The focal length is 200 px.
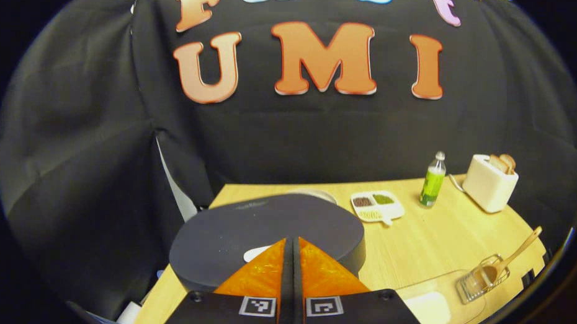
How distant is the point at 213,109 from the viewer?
740mm

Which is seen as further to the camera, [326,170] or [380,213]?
[326,170]

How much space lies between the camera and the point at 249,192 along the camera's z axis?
76.2cm

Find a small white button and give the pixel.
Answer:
(255, 253)

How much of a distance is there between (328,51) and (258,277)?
0.72 metres

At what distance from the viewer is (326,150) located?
29.65 inches

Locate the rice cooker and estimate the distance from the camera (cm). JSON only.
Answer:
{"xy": [263, 230], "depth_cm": 24.4}

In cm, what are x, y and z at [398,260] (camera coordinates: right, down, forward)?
(26.1, 26.9, 36.6)

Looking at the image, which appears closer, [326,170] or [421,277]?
[421,277]

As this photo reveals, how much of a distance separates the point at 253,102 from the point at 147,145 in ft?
1.83

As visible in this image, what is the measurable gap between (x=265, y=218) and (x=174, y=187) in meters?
0.91

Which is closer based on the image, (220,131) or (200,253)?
(200,253)

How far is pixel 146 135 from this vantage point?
0.75 meters

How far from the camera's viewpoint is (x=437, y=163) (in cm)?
48.2

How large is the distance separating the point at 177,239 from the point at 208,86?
2.220 feet

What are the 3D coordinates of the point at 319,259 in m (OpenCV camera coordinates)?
(0.021, 0.073, 0.116)

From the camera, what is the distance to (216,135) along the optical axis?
0.80 metres

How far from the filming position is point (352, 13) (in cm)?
49.2

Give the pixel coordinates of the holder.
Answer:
(478,285)

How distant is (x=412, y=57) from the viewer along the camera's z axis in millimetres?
537
